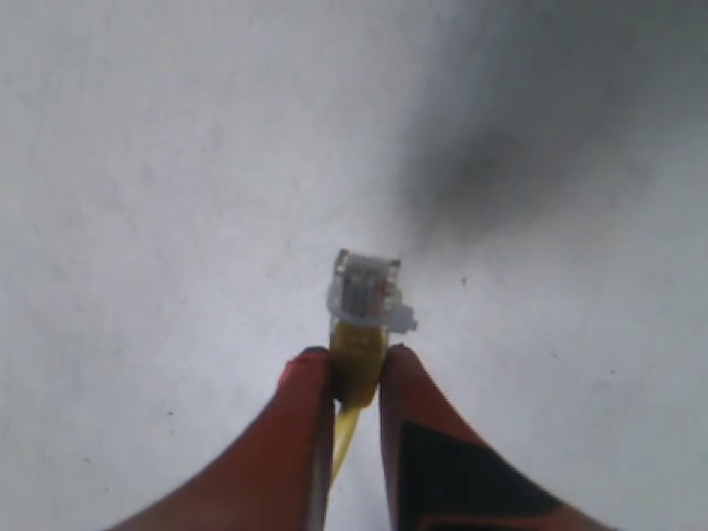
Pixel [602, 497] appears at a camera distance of 15.9 cm.
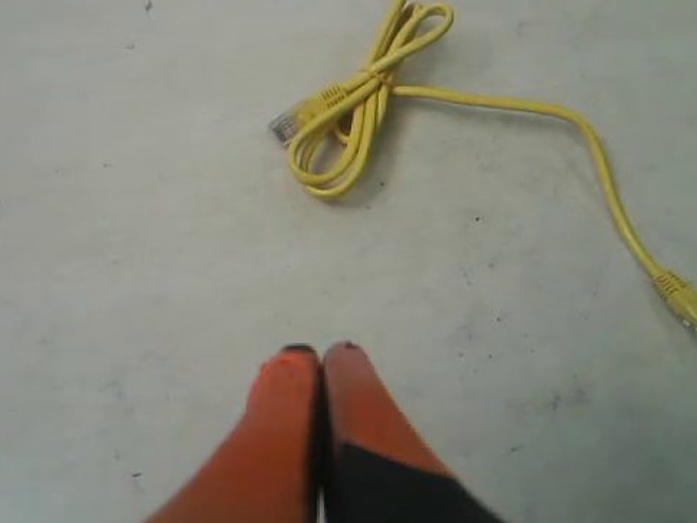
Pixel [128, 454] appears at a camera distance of 26.9 cm.
